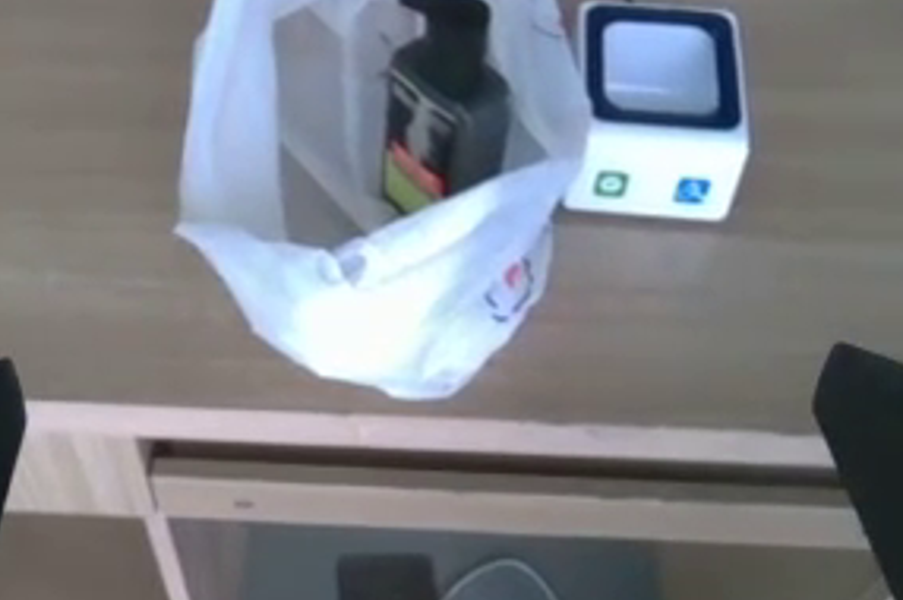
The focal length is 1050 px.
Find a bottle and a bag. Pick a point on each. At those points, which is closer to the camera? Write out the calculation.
Bottle: at (449, 93), depth ≈ 50.4 cm
Bag: at (386, 298), depth ≈ 44.1 cm
Compare the depths: 44.1 < 50.4
Closer: bag
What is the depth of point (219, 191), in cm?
52.3
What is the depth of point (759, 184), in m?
0.61
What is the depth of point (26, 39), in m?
0.68
